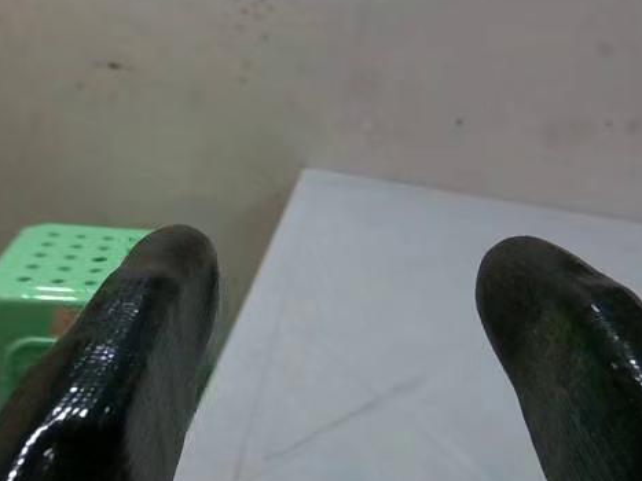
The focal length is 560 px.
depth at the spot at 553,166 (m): 0.902
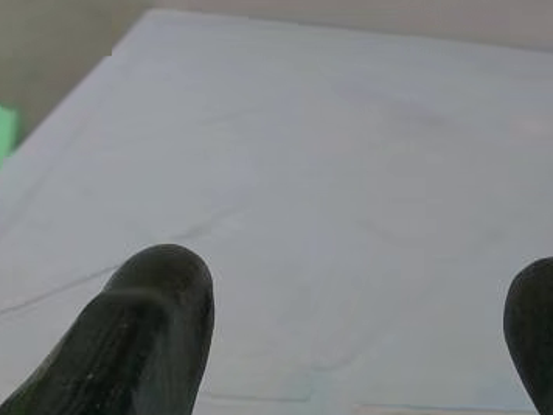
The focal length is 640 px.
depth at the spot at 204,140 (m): 0.426
